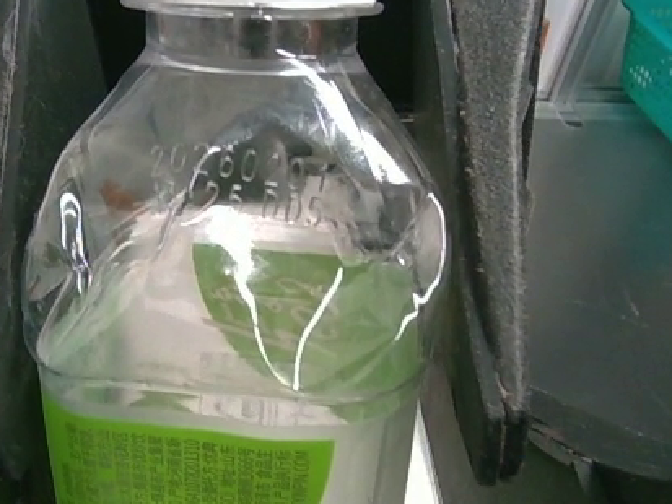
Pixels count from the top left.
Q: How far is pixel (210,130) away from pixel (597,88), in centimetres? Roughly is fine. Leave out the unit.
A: 90
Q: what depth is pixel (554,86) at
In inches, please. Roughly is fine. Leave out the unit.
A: 33
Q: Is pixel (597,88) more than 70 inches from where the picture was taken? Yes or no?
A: no
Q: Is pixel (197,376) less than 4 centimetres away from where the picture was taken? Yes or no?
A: no
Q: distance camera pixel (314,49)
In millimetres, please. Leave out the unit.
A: 79
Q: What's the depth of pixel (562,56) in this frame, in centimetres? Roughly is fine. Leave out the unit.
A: 83
